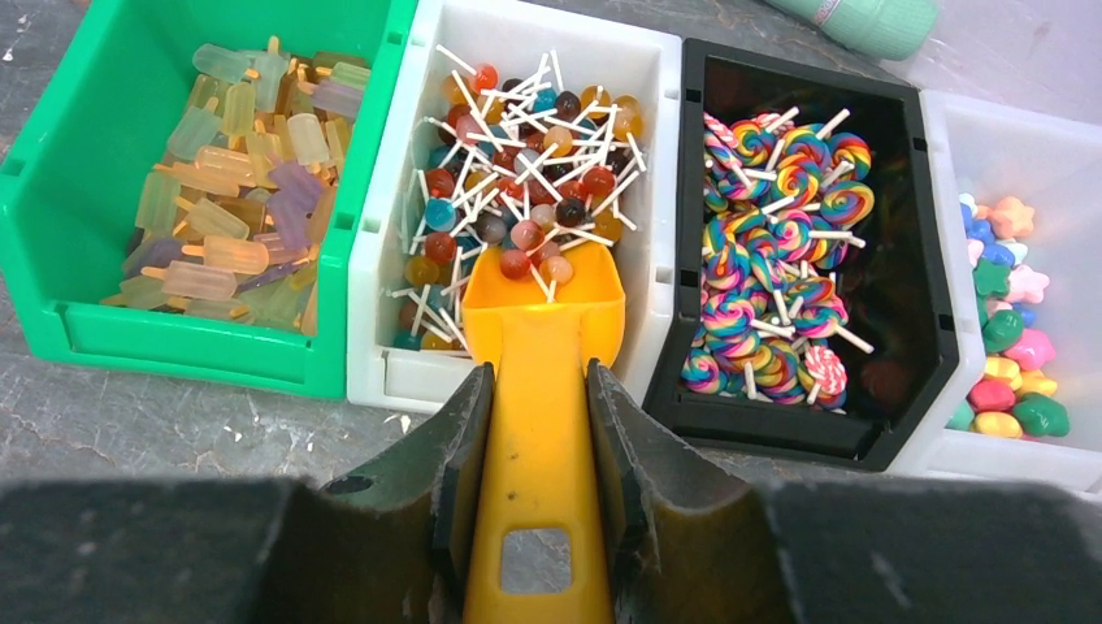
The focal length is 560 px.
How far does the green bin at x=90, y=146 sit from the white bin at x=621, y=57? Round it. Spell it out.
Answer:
twenty-two centimetres
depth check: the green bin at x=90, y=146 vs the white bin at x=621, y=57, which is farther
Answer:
the white bin
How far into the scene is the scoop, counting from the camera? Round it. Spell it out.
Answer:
sixteen centimetres
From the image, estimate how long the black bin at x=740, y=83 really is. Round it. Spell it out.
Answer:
eighteen centimetres
